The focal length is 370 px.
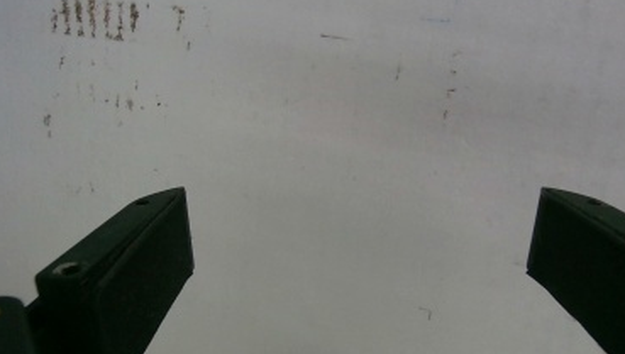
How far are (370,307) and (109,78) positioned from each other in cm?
22.0

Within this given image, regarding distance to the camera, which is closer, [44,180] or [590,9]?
[590,9]

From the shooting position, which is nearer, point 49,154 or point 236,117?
point 236,117

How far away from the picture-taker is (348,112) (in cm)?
19.7

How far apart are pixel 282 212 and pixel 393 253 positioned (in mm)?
68

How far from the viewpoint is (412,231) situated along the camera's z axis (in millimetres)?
193

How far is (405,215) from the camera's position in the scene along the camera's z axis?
0.633ft

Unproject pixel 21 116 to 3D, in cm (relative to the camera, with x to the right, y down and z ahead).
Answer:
(-21.3, -4.5, 27.6)

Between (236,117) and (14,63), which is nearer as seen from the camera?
(236,117)

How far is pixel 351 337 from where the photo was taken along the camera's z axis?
0.692 ft

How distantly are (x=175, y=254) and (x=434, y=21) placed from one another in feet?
0.53

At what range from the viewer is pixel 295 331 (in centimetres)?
22.2

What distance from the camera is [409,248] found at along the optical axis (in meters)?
0.19

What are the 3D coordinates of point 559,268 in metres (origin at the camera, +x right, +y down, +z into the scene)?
(0.057, 0.021, 0.082)

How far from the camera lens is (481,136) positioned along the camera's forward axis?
6.96 inches

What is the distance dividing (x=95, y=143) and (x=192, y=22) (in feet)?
0.35

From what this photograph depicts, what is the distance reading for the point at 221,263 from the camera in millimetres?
234

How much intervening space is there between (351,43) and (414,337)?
16.2cm

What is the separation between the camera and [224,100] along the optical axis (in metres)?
0.22

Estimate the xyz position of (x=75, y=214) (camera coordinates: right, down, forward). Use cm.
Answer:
(-17.1, 2.7, 26.9)

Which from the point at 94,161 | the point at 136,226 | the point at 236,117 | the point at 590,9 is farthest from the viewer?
the point at 94,161

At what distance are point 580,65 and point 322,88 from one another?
0.12 meters

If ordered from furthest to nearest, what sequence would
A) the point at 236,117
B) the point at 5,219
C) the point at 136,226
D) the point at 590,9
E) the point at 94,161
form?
the point at 5,219 > the point at 94,161 > the point at 236,117 > the point at 590,9 > the point at 136,226
